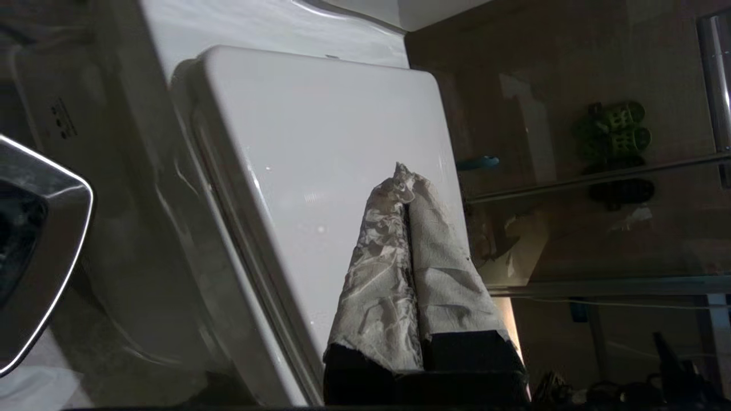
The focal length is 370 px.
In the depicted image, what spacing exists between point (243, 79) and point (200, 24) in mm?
50

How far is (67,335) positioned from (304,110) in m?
0.470

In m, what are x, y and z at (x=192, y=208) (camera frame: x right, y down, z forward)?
(-0.129, 0.000, 0.276)

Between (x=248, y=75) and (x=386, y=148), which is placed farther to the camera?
(x=386, y=148)

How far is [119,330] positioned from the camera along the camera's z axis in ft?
1.797

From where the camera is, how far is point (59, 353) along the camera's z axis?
19.27 inches

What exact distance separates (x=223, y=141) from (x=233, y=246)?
79 millimetres

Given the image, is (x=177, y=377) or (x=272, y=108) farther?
(x=177, y=377)

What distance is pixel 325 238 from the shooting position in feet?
1.063

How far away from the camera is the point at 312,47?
1.245 feet

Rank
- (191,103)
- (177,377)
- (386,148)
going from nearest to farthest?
(191,103), (386,148), (177,377)

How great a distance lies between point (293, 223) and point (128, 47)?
165 millimetres

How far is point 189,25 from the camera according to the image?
0.264 metres

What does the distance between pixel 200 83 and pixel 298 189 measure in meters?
0.105

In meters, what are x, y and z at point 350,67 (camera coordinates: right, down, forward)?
(-0.017, -0.150, 0.397)

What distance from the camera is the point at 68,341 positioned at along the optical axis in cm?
50.0

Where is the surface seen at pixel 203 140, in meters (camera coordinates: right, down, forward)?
(-0.111, -0.046, 0.255)

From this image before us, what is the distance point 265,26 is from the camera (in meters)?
0.325

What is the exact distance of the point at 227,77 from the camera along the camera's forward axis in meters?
0.261

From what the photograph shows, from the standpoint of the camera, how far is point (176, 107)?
250 millimetres

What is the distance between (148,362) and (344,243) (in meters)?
0.447

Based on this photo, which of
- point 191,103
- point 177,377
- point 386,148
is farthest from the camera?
point 177,377

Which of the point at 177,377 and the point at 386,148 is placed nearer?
the point at 386,148
